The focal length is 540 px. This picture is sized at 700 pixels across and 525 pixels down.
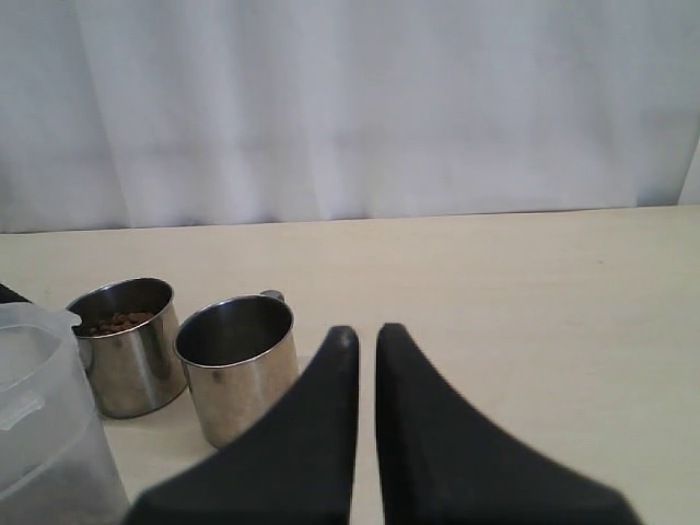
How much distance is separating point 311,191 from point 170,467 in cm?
42.3

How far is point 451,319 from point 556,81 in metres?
0.320

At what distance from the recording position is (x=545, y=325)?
18.92 inches

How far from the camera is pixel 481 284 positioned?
55.3 cm

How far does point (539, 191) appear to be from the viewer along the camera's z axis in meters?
0.695

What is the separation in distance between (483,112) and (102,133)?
19.45 inches

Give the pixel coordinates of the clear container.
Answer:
(44, 439)

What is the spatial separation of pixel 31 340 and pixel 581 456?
327 millimetres

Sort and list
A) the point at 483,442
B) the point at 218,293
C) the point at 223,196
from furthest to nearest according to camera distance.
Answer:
the point at 223,196
the point at 218,293
the point at 483,442

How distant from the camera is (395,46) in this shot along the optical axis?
62.4 centimetres

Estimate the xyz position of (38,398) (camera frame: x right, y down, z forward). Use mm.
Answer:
(-118, 60, 207)

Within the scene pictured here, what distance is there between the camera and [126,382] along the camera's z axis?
1.342 feet

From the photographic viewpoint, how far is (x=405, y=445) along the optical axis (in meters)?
0.070

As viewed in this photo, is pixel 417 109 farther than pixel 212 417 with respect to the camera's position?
Yes

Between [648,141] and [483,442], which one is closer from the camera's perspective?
[483,442]

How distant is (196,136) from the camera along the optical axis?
706mm

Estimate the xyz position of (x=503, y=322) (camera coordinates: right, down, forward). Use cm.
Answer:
(14.0, 7.3, 49.1)

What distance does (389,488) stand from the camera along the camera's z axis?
92 mm
